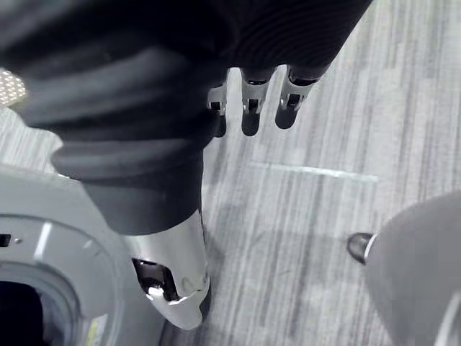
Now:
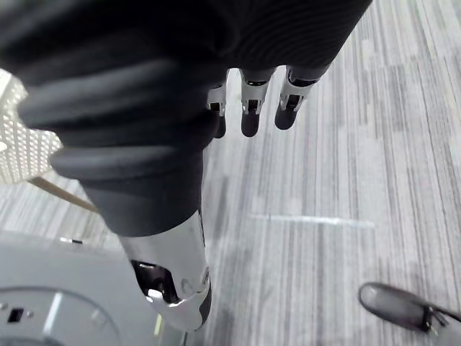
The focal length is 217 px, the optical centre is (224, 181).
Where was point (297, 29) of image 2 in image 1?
on the gripper
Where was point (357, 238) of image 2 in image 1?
[357, 192]
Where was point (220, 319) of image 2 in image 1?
[211, 256]
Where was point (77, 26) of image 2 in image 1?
on the gripper
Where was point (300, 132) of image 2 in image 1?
hidden
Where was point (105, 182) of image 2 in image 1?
on the gripper
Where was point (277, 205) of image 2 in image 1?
[279, 153]
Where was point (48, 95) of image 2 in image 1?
on the gripper
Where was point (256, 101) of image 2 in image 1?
on the gripper
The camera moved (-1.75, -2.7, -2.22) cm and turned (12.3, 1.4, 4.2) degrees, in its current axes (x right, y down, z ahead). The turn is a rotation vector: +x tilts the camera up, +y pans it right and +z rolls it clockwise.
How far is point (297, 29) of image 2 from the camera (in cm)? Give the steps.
Match in image 1: it moves with the camera, so can't triangulate
Depth ≈ 6.2 cm
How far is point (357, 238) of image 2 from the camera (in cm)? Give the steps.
Match in image 1: (357, 192)
Lens distortion: small
With the camera's turn undone = (357, 192) rotated by (-12.3, -1.4, -4.2) degrees = (356, 229)
Parallax in y = 229 − 238 = -9 px, too small to triangulate
Depth ≈ 52.8 cm
